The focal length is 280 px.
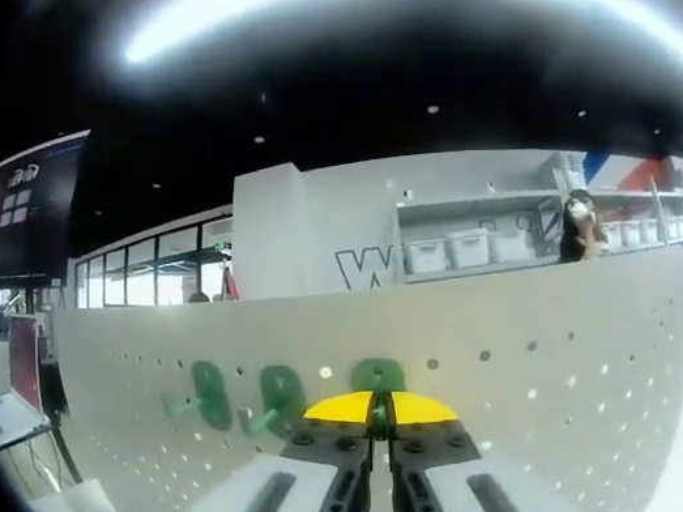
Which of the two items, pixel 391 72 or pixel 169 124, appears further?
pixel 169 124

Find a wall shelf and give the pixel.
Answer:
(530, 261)

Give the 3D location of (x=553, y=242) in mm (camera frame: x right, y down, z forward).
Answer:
(2066, -150, 2144)

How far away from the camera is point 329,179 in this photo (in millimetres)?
2902

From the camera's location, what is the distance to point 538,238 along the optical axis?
230.3cm

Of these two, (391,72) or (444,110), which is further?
(444,110)

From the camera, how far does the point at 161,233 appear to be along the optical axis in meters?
4.096

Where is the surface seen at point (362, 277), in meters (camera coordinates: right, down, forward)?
(0.201, 0.208, 2.660)

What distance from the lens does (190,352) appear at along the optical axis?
14.6 centimetres

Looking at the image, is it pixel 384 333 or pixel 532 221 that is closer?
pixel 384 333

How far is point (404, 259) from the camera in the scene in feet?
6.636

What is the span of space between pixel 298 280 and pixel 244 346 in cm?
255.8

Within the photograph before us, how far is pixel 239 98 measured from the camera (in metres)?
1.940

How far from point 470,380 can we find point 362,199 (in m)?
2.751

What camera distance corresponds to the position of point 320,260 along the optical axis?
277.5cm

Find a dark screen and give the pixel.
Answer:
[30, 207]

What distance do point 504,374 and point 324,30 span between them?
6.699 feet

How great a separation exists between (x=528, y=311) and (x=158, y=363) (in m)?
0.228

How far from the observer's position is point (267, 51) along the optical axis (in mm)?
1530
